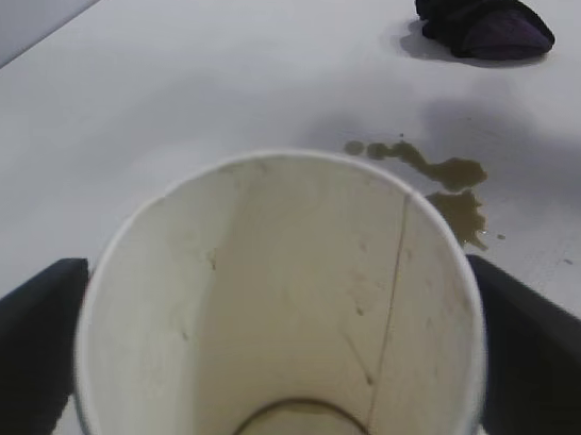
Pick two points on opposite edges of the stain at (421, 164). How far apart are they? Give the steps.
True span ≈ 6.5 cm
Opposite edges: (366, 149), (482, 181)
Apparent span = sqrt((482 - 366)^2 + (181 - 149)^2) = 120 px
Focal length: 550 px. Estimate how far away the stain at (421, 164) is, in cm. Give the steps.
Distance = focal length * true span / apparent span = 550 * 6.5 / 120 = 29.8 cm
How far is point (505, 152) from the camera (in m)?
0.311
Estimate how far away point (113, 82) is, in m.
0.370
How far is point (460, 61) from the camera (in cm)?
36.6
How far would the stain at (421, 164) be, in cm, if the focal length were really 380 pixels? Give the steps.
Distance = focal length * true span / apparent span = 380 * 6.5 / 120 = 20.6 cm
